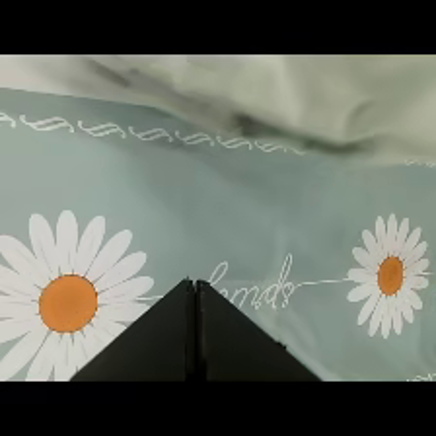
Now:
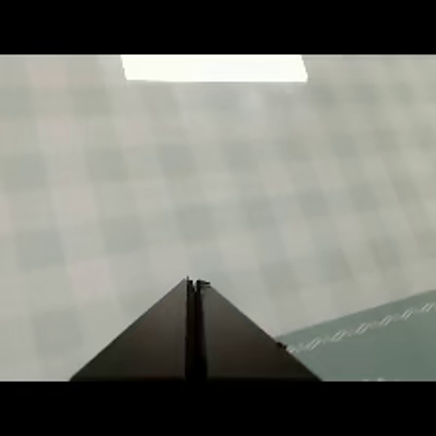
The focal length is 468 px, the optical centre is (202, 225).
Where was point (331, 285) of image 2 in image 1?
[409, 83]
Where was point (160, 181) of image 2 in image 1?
out of view
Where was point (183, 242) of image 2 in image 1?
out of view
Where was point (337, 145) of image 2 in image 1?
out of view
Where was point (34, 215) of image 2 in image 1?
out of view
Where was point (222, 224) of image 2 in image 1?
out of view
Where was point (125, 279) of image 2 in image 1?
out of view
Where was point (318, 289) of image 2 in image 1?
[395, 81]
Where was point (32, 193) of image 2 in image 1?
out of view
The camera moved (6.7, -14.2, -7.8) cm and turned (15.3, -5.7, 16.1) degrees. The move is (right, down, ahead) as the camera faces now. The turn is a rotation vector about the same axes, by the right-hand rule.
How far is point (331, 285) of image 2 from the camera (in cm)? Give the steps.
Same point in image 1: (409, 83)
Lens distortion: small
With the camera's turn undone = (409, 83) rotated by (-15.3, 5.7, -16.1) degrees = (422, 151)
Disparity in y = 151 - 285 = -134 px
Pixels from centre = 151 - 225 = -74 px
Depth = (focal length × move down - pixels from centre × move ahead) / disparity = (468 × (-14.2) - (-74) × (-7.8)) / (-134) = (-6645.6 - 577.2) / (-134) = -7222.8 / (-134) = 53.9 cm
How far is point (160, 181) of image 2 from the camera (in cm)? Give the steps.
Same point in image 1: out of view, so can't triangulate
Depth ≈ 49.8 cm
